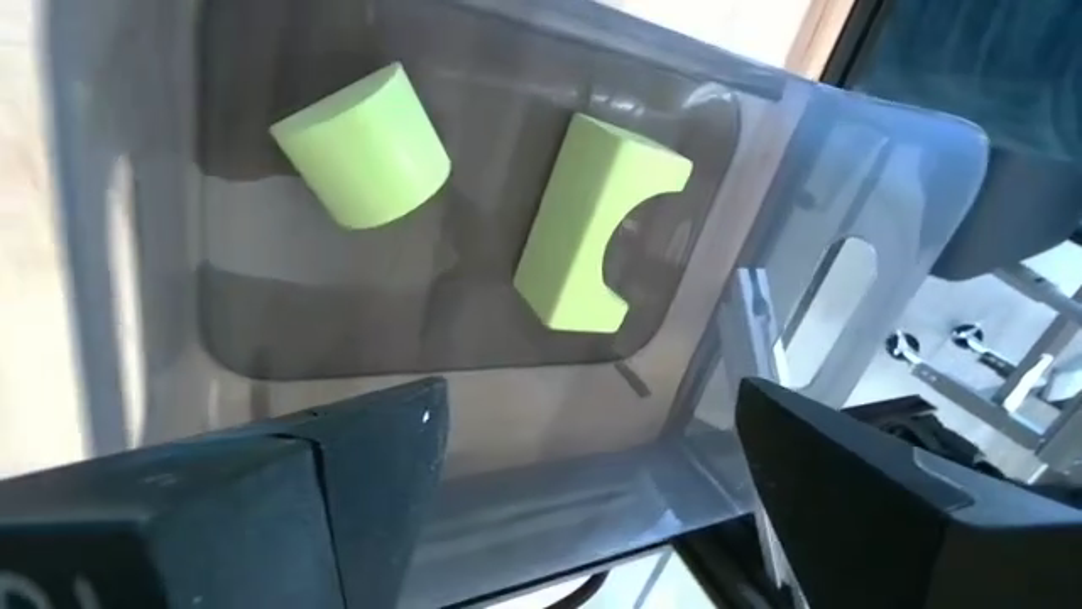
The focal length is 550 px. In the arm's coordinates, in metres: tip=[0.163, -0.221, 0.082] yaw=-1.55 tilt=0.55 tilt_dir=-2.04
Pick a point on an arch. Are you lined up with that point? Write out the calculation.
Arch: at (595, 220)
Going straight down, the gripper lands at: (445, 231)
Error right in the image ≈ 0.033 m
Error up in the image ≈ 0.011 m
Image right, in the arm's axes = (cos(yaw), sin(yaw)) = (cos(-1.55), sin(-1.55)) = (0.021, -1.000)
Image up, in the arm's axes = (-sin(yaw), cos(yaw)) = (1.000, 0.021)
Move = error right × image right + error up × image up = 0.033 × (0.021, -1.000) + 0.011 × (1.000, 0.021) = (0.012, -0.033) m
Goal = tip + move = (0.163, -0.221) + (0.012, -0.033) = (0.175, -0.254) m
Length of the move = √(0.012² + (-0.033)²) = 0.035 m
Lined up (within 0.02 m)? 0.035 ≥ 0.02, so no
